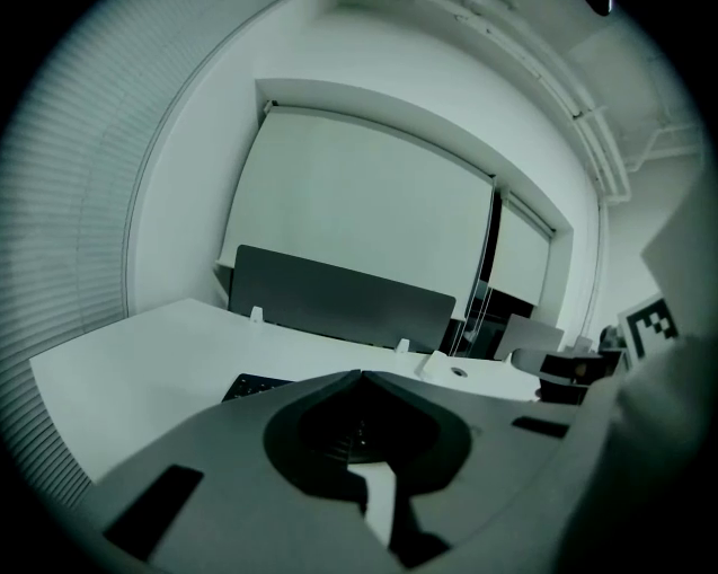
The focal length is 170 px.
Q: What's the depth to pixel (331, 332)?
A: Pixel (331, 332) has a depth from the camera of 57.2 centimetres.
Q: i need the depth for the keyboard at (256, 386)
A: The range from the camera to the keyboard at (256, 386) is 25.9 centimetres.
Q: How far does pixel (286, 346) lie from the point of view of this shot?
A: Relative to the camera, pixel (286, 346) sits at a depth of 45.9 centimetres.
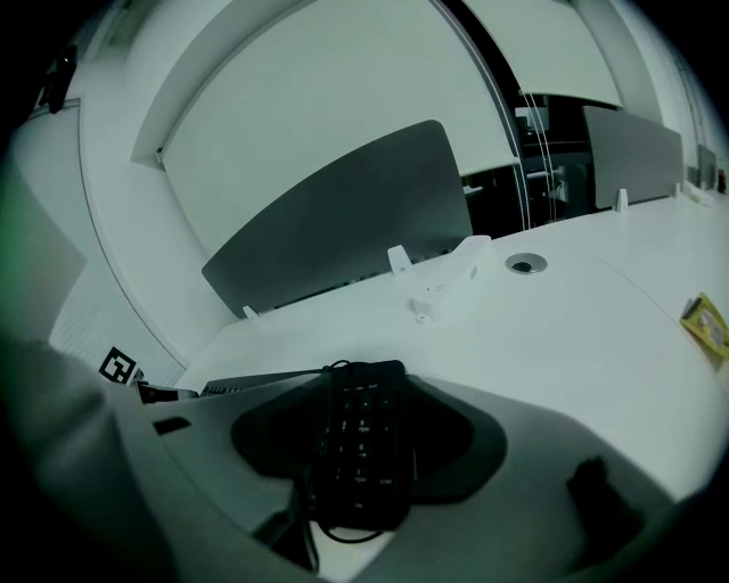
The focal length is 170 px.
Q: What's the depth to pixel (416, 327)?
A: Pixel (416, 327) has a depth from the camera of 22.2 centimetres.
Q: i need the depth for pixel (271, 338)
A: The range from the camera to pixel (271, 338) is 36.7 centimetres.
Q: How far does pixel (463, 361) lie from the point of view of this shot?
A: Relative to the camera, pixel (463, 361) sits at a depth of 15.5 centimetres.
